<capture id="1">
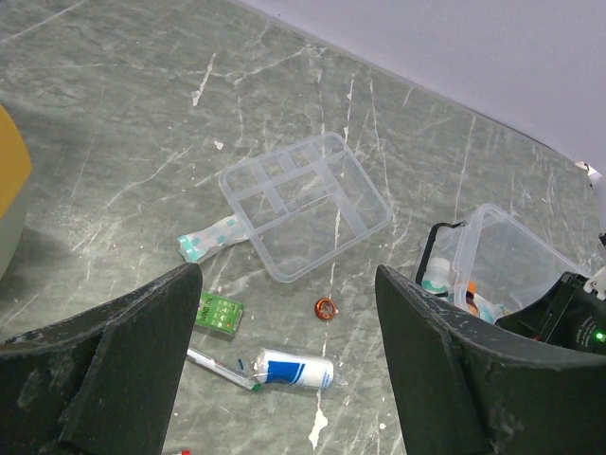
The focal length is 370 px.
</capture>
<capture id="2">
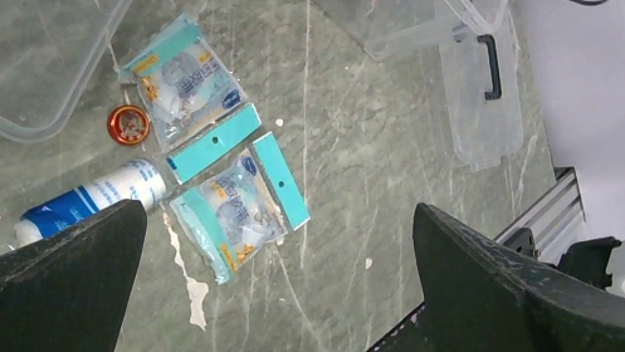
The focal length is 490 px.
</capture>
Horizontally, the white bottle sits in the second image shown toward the left.
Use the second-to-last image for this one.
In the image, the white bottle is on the right.
